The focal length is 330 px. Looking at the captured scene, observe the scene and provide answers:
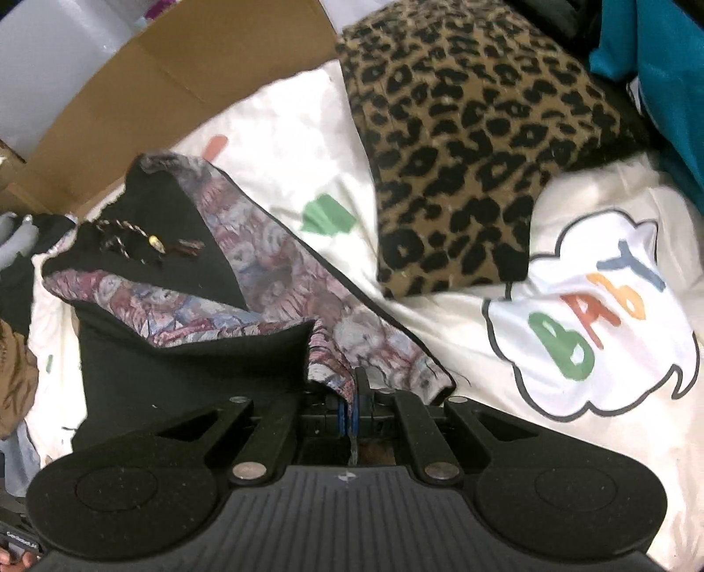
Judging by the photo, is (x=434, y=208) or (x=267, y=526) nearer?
(x=267, y=526)

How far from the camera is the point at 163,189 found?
1.190ft

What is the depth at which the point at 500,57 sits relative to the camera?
176 millimetres

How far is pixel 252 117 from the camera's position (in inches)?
14.40

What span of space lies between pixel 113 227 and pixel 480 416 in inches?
18.20

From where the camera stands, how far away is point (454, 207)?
193 mm

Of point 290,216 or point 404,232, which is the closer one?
point 404,232

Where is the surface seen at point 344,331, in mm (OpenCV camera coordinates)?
(-3, 20, 203)

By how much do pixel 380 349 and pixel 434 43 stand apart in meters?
0.235

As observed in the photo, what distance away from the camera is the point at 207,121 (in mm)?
449

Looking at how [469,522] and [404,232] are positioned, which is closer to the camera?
[469,522]

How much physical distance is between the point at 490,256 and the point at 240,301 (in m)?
0.185

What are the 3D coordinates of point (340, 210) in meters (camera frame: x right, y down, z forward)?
(-0.007, -0.070, 0.252)

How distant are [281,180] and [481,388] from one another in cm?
25.0

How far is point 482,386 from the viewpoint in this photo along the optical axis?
164 millimetres

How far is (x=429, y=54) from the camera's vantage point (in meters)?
0.191

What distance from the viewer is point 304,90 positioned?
341 millimetres

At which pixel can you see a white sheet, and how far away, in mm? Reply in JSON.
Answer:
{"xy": [440, 330], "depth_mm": 186}
